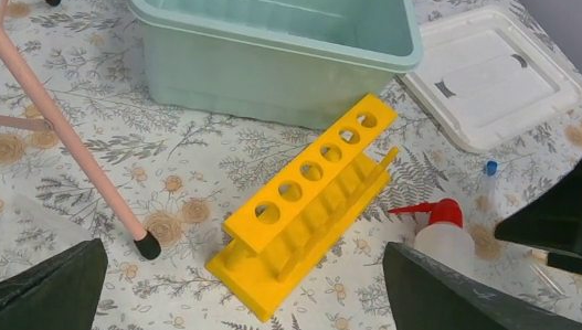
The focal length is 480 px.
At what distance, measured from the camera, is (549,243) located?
0.37 meters

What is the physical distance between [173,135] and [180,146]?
1.6cm

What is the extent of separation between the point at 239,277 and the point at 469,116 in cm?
41.2

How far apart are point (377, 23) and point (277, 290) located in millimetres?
338

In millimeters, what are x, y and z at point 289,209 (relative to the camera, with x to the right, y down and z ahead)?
(-2, 38, 405)

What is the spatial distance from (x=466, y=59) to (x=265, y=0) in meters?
0.32

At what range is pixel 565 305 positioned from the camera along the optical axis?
1.789 feet

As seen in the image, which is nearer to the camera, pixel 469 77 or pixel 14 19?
pixel 14 19

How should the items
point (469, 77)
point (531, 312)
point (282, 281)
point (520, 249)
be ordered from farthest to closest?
point (469, 77) > point (520, 249) > point (282, 281) > point (531, 312)

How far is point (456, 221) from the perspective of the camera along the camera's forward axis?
0.52m

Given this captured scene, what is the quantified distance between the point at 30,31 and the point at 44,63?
0.06 m

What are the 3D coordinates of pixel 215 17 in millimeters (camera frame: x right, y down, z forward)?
(-102, -197, 638)

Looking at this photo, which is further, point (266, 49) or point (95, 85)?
point (95, 85)

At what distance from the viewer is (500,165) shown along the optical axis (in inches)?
25.36

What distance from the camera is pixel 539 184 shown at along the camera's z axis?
2.110 ft

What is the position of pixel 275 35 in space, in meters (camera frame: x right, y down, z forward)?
(-0.016, -0.117, 0.442)

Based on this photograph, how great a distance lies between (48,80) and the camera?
519 mm

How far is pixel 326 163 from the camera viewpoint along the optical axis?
0.45 meters

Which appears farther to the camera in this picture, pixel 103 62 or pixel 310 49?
pixel 103 62

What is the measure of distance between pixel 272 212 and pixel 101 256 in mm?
271

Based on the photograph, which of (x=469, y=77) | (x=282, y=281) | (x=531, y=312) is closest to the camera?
(x=531, y=312)

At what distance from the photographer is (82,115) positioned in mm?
505

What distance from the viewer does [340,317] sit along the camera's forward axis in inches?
18.07
